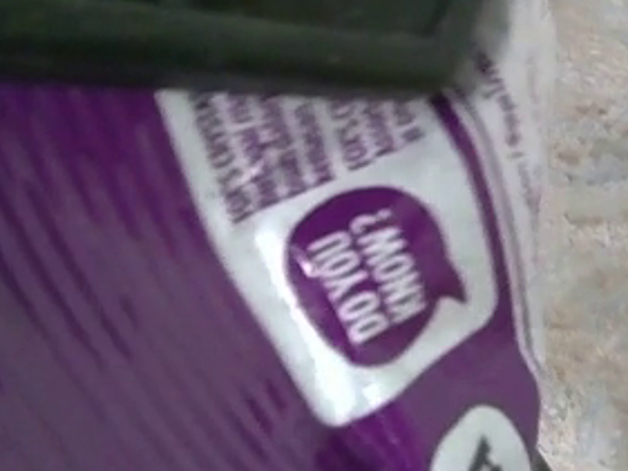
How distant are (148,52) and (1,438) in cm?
1.9

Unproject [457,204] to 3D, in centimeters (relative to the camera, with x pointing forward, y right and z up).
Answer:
(5.5, 0.9, 0.2)

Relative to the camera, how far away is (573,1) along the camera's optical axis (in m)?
0.369

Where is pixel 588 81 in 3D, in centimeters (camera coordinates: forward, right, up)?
(34.6, 11.3, 6.3)

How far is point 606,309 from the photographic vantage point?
11.71 inches

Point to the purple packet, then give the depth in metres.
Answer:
[139, 353], 0.047 metres

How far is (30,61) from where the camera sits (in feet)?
0.132

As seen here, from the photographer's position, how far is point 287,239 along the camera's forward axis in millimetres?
51

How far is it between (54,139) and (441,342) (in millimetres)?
26

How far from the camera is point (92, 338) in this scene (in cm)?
4.5

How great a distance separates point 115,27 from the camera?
0.131 feet

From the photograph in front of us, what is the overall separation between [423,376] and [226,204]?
0.055ft

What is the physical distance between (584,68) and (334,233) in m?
0.326

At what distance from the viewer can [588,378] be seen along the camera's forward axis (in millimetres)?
287

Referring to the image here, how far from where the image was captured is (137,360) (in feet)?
0.153
